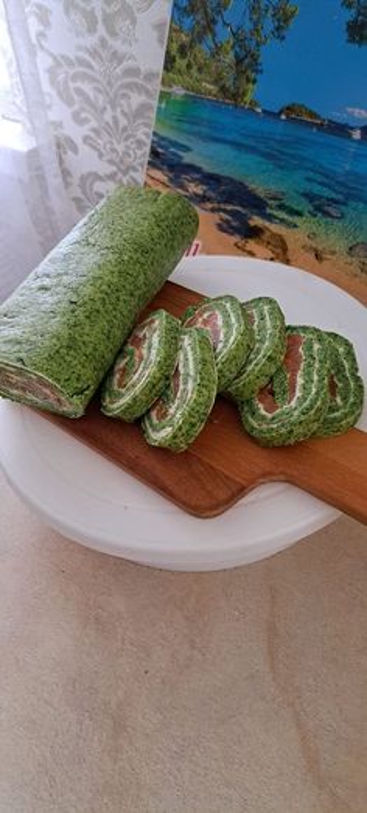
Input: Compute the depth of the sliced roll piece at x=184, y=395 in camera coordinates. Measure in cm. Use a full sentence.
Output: The sliced roll piece at x=184, y=395 appears at a camera distance of 43.1 centimetres.
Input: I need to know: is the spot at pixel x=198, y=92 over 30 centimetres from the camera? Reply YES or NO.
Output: YES
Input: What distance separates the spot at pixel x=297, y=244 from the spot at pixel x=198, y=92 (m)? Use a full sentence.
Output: In the real scene, the spot at pixel x=297, y=244 and the spot at pixel x=198, y=92 are separated by 0.150 metres, point to point.
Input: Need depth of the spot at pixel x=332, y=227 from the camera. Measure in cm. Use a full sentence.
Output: From where the picture was taken, the spot at pixel x=332, y=227 is about 58.3 centimetres away.
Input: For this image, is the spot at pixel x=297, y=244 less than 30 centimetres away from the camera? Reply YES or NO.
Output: NO
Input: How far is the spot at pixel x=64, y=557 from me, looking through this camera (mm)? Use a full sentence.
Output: Measured from the camera, the spot at pixel x=64, y=557 is 616 millimetres away.
